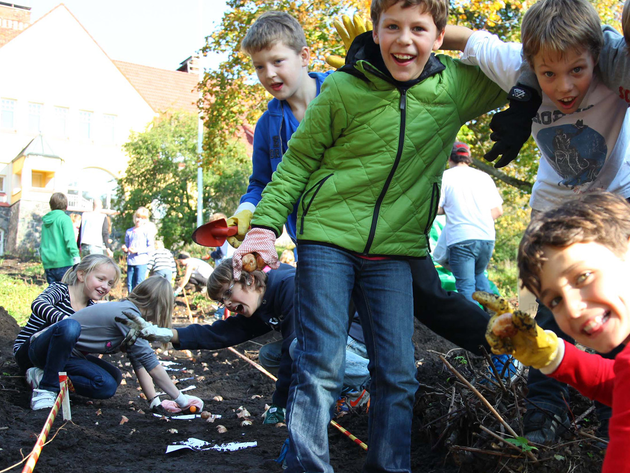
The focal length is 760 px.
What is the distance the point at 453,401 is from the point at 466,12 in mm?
11530

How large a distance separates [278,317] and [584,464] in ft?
6.74

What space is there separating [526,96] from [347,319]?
3.44ft

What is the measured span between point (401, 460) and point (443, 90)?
1.40m

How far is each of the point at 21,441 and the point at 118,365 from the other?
3.48 meters

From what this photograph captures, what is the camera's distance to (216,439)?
4.31 m

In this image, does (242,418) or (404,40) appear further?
(242,418)

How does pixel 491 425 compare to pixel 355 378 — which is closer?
pixel 491 425

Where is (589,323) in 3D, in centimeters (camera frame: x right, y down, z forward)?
(57, 18, 153)

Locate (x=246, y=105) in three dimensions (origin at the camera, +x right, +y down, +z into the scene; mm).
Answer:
(-1155, -2261, 13655)

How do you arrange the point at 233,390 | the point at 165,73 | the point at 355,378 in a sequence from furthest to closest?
the point at 165,73, the point at 233,390, the point at 355,378

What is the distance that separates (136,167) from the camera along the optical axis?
77.3ft

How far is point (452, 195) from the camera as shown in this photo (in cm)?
708

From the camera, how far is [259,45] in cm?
348

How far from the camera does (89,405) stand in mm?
5259

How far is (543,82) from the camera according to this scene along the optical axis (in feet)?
8.79

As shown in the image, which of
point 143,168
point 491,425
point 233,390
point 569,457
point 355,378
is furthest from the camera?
point 143,168

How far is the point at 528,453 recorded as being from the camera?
8.76ft

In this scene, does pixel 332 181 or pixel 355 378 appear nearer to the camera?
pixel 332 181

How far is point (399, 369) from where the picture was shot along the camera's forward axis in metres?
2.79

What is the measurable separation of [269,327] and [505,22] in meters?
11.4

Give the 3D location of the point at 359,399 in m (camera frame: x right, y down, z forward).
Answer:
(0.26, 0.94, 4.37)

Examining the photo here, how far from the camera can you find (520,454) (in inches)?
108
